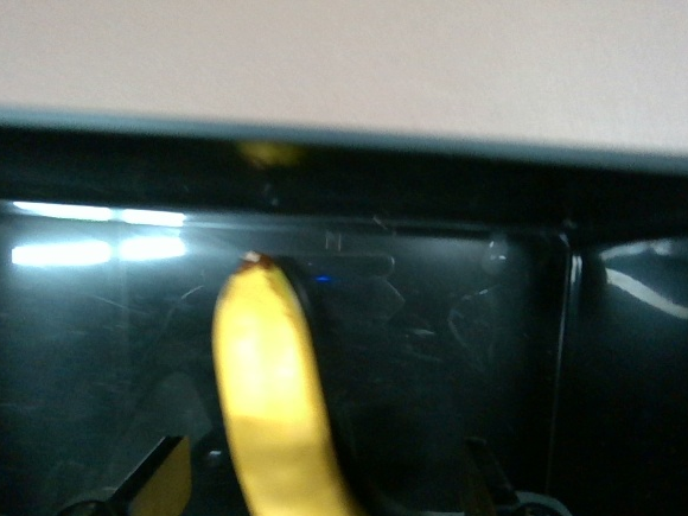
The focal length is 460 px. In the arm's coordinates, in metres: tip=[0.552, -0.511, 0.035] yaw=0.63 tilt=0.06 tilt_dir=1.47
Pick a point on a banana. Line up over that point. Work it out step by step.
Banana: at (273, 415)
Going straight down, the gripper lands at: (325, 460)
Offset right in the picture ≈ -0.017 m
Offset up in the picture ≈ 0.019 m
Picture right, in the arm's axes = (cos(yaw), sin(yaw)) = (cos(0.63), sin(0.63)) = (0.808, 0.589)
Picture up, in the arm's axes = (-sin(yaw), cos(yaw)) = (-0.589, 0.808)
Move = offset right * picture right + offset up * picture up = -0.017 * (0.808, 0.589) + 0.019 * (-0.589, 0.808) = (-0.025, 0.005) m
Goal = tip + move = (0.552, -0.511) + (-0.025, 0.005) = (0.527, -0.506) m
Length of the move = sqrt((-0.025)^2 + 0.005^2) = 0.025 m
Lined up before the move (within 0.02 m)? 0.025 >= 0.02, so no
